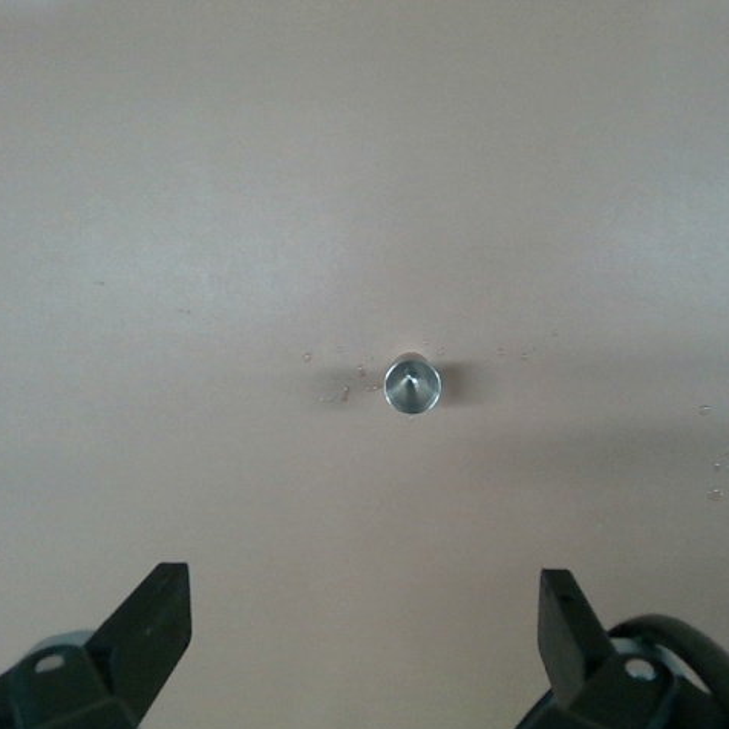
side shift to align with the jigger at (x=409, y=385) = 1.6 cm to the right
